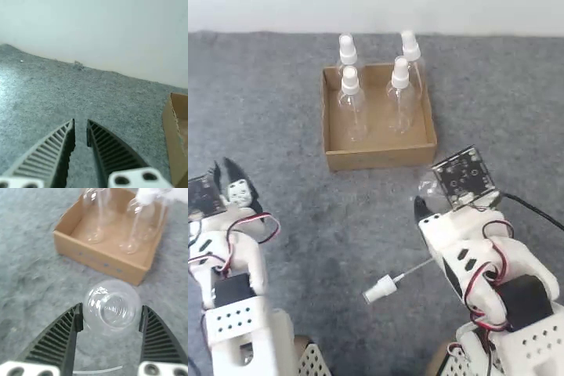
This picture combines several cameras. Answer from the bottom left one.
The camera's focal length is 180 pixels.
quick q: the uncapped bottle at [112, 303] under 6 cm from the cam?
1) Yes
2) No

2)

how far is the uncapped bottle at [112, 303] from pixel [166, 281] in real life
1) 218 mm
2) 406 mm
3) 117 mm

1)

